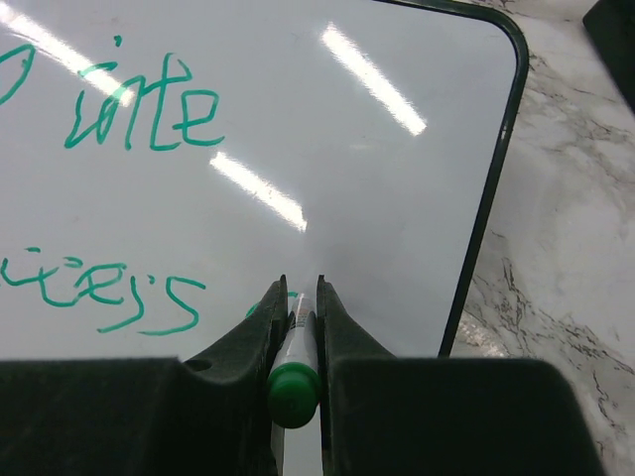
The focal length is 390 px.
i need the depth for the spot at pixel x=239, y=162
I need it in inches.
approx. 7.8 inches
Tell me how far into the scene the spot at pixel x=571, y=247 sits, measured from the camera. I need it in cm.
approx. 23.9 centimetres
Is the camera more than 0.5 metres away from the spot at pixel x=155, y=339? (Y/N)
N
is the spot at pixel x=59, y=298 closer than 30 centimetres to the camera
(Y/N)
Y
